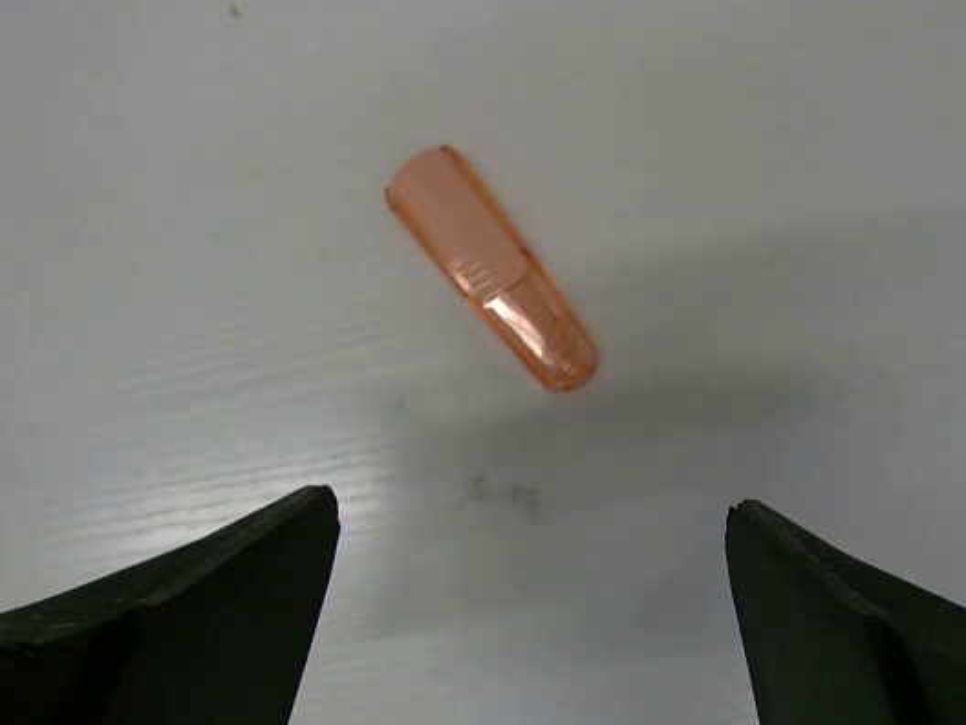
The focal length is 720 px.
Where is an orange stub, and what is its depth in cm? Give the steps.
Position in the image: (493, 295)
Opposite edges: (409, 159), (586, 381)
Apparent size = √((586 − 409)² + (381 − 159)²) = 284 px
Physical size ≈ 8.7 cm
Depth = focal length × physical size / apparent size = 720 × 8.7 / 284 = 22.1 cm
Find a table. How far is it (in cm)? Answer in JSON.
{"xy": [923, 204], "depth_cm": 23.8}
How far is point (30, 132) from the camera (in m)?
0.219
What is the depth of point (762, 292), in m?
0.235
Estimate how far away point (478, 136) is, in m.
0.228
